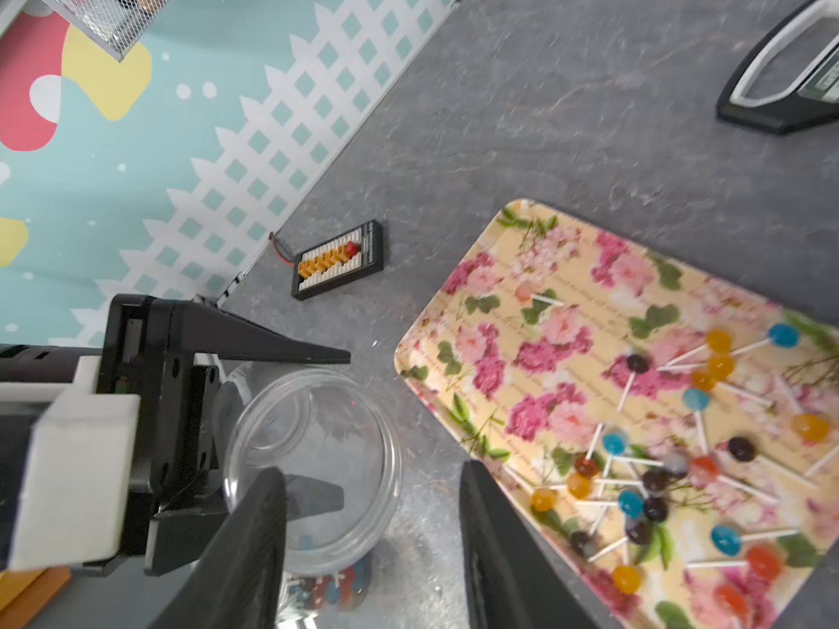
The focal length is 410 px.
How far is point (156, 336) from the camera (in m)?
0.17
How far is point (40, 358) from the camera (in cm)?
17.7
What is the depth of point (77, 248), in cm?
62.4
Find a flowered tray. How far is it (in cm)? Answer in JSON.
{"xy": [516, 368], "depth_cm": 36.1}
